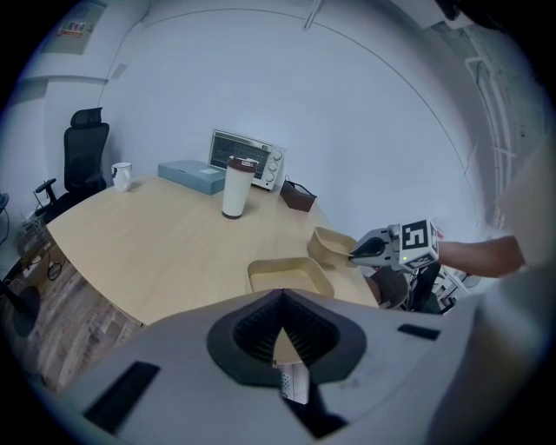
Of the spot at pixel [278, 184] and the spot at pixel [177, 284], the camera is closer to the spot at pixel [177, 284].
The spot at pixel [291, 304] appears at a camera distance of 9 centimetres.
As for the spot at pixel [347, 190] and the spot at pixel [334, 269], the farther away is the spot at pixel [347, 190].
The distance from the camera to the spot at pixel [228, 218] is 41 centimetres.
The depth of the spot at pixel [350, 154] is 87 centimetres.
